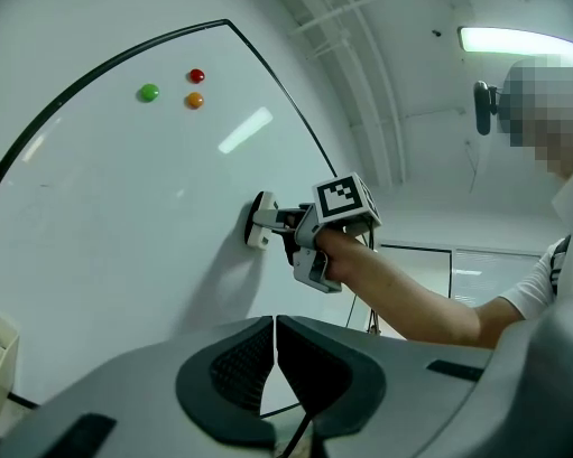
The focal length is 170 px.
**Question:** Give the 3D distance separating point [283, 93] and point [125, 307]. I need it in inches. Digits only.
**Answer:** 23.9

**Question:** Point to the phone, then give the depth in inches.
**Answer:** not visible

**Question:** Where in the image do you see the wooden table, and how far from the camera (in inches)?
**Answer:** wooden table not visible

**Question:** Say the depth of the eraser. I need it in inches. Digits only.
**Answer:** 12.3

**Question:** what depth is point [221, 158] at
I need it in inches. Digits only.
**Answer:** 11.3

